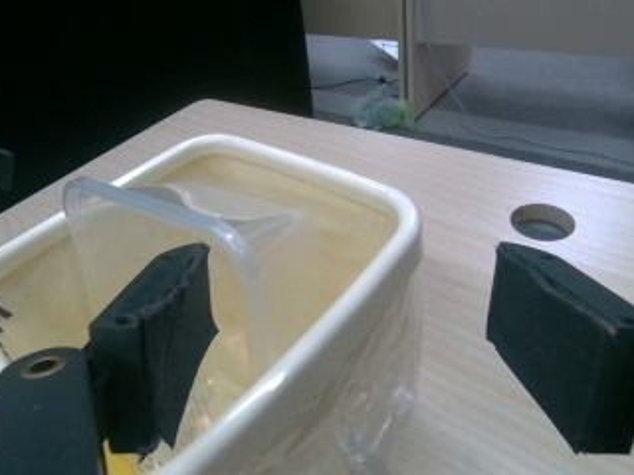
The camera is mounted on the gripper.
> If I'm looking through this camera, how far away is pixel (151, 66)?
About 1107 millimetres
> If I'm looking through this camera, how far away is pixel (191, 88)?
About 1212 millimetres
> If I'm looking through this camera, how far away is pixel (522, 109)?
About 1811 millimetres
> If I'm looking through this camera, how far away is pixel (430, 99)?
About 1920 millimetres
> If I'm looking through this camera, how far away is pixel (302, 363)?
About 136 millimetres
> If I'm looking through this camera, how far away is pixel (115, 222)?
About 194 millimetres
